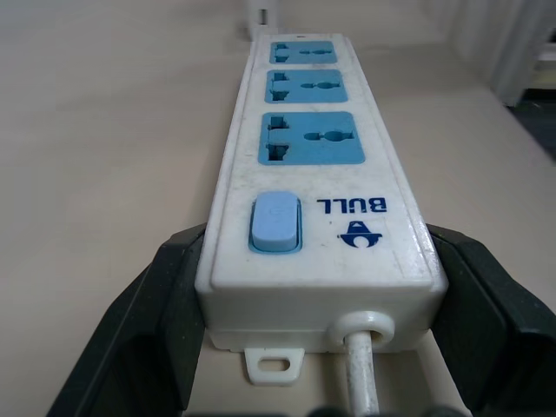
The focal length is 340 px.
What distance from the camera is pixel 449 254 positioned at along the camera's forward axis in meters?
0.076

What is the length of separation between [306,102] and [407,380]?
97 millimetres

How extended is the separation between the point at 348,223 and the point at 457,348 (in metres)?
0.036

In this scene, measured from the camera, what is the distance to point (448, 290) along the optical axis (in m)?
0.075

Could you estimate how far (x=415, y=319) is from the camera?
8.0cm

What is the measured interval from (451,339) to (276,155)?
7.1 centimetres

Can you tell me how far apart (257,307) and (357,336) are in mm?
24

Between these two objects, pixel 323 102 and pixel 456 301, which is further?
pixel 323 102

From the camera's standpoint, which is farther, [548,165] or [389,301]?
[548,165]

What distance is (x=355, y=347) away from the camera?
0.258ft

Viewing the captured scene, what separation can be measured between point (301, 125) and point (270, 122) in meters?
0.011

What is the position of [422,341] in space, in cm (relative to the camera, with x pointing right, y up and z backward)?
(4.0, -3.6, -9.4)

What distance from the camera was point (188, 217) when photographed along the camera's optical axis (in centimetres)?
13.5

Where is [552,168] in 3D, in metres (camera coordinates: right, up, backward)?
(0.124, 0.019, -0.153)

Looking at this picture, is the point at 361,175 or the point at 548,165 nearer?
the point at 361,175

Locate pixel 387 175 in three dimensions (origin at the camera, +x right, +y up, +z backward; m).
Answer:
(0.031, 0.010, -0.098)

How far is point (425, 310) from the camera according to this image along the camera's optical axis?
0.254 feet

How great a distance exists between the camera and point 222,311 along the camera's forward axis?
80mm

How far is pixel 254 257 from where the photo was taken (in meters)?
0.078

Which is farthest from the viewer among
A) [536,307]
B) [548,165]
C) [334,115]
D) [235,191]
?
[548,165]

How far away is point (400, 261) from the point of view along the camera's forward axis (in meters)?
0.077

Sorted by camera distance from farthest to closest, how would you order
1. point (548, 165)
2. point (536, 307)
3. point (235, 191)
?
point (548, 165) > point (235, 191) > point (536, 307)

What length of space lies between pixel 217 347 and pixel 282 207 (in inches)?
1.64
